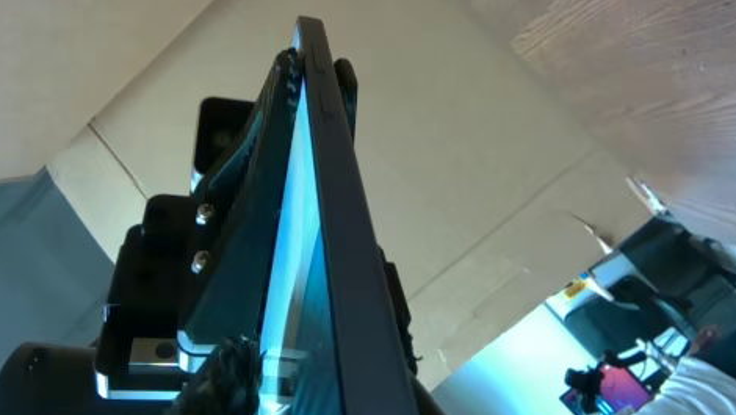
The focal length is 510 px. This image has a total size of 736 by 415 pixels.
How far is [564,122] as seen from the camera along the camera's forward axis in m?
1.11

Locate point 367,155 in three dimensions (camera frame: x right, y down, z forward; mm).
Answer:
(-4, -113, 1110)

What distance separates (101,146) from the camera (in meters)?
1.10

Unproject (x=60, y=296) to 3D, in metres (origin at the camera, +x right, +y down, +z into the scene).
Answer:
(-2.192, 0.641, 3.445)

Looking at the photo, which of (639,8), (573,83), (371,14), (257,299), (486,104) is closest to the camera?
(257,299)

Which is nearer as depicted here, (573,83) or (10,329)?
(573,83)

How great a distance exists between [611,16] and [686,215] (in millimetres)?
625

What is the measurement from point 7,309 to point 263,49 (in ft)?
10.25

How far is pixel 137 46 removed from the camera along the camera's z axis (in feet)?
2.94

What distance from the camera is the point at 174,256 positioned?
17.7 cm

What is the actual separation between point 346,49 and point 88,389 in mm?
940

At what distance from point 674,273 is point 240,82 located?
3.82 m

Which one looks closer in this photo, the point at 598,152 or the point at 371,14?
the point at 371,14

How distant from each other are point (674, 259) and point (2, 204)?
488.3cm

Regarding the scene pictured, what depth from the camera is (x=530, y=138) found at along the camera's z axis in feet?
3.67

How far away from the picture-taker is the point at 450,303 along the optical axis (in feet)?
3.93

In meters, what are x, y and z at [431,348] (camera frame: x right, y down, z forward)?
(0.144, 0.328, 1.229)

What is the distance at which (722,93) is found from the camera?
57.7 centimetres

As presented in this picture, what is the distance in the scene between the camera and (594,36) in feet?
2.30

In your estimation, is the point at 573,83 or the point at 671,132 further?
the point at 573,83

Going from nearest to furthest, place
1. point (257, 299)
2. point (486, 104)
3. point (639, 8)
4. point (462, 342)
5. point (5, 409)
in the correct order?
point (257, 299)
point (5, 409)
point (639, 8)
point (486, 104)
point (462, 342)

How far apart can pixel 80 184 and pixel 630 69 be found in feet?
3.65

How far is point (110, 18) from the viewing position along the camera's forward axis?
29.32 inches
